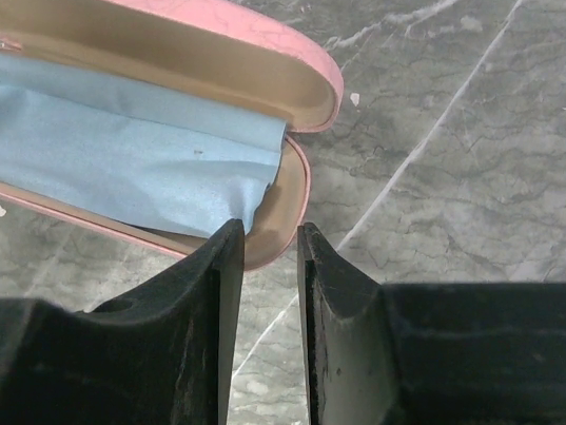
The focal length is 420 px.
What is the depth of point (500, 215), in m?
0.175
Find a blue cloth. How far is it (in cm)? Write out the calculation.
Location: (136, 153)
Edge pixels: (90, 210), (125, 78)
Span in the image = sqrt((125 - 90)^2 + (210 - 78)^2) = 137 px
True span: about 5.4 cm
Distance from the camera = focal length * true span / span in the image = 420 * 5.4 / 137 = 16.6 cm
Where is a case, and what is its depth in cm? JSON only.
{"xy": [59, 5], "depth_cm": 13.9}
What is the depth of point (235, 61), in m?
0.139
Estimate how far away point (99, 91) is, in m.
0.167
